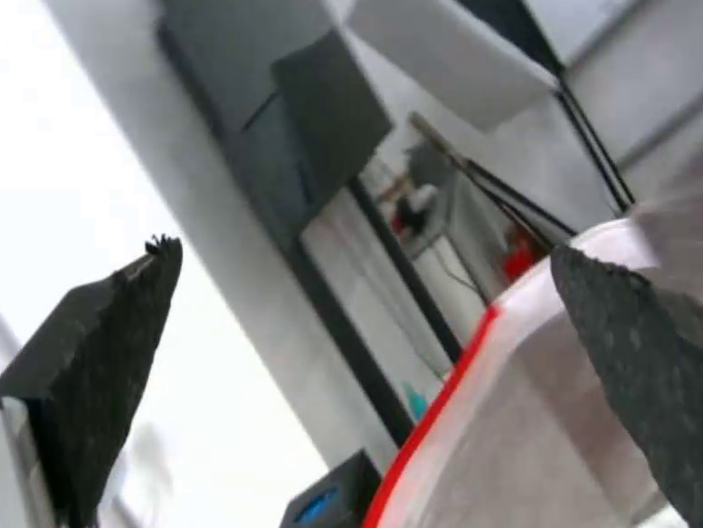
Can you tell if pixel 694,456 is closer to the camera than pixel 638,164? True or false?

true

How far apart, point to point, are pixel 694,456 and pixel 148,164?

87.0 cm

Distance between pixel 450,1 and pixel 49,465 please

143.3 cm

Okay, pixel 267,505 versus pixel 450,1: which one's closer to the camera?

pixel 267,505

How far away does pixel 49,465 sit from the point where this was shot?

7.3 cm

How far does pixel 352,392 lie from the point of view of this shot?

101.7 cm

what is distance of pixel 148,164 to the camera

81.1 cm

